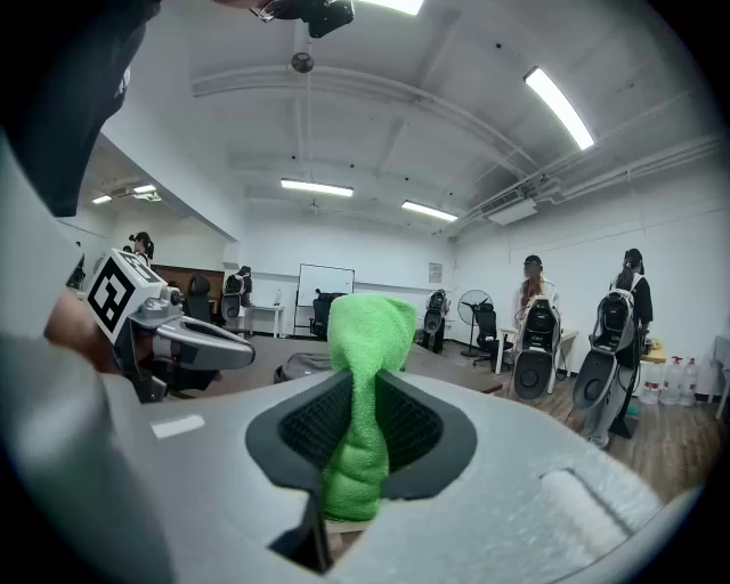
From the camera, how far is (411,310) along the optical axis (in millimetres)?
128

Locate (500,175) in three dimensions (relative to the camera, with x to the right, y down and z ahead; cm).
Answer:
(242.2, -197.0, 229.2)

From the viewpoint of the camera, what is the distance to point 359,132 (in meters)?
2.02

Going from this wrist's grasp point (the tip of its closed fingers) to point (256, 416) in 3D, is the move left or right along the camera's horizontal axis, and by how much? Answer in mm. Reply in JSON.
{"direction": "left", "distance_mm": 35}

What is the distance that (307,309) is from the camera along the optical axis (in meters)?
3.62

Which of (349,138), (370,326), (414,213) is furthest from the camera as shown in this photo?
(414,213)

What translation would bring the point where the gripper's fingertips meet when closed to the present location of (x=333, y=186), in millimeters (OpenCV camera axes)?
(-478, -1598, 2356)

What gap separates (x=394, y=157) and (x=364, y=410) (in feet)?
10.64

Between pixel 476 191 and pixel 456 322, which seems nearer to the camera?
pixel 476 191

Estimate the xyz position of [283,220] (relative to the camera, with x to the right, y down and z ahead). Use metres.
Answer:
(-1.891, -1.503, 3.666)

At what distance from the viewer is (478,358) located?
285.9 centimetres

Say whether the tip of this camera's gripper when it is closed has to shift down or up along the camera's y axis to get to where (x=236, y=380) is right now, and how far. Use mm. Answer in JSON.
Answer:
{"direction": "down", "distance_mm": 274}

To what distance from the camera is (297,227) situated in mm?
3745

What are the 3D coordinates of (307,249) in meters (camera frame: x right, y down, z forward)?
(-1.311, -0.824, 3.795)

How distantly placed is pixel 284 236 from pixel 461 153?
3.82m

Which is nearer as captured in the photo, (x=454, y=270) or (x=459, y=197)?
(x=459, y=197)

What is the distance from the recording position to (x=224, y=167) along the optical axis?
2.13 m

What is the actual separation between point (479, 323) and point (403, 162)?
3.16m

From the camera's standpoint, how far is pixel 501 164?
6.464 feet

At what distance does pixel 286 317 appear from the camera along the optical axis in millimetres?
3660

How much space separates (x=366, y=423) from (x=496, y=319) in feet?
13.78

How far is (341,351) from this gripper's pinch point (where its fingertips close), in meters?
0.01

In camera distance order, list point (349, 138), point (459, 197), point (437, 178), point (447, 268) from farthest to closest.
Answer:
point (447, 268) → point (459, 197) → point (437, 178) → point (349, 138)

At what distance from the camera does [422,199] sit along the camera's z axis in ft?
11.12

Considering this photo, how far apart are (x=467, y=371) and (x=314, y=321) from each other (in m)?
2.81

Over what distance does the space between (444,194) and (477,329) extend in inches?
120.15

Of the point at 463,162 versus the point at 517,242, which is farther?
the point at 517,242
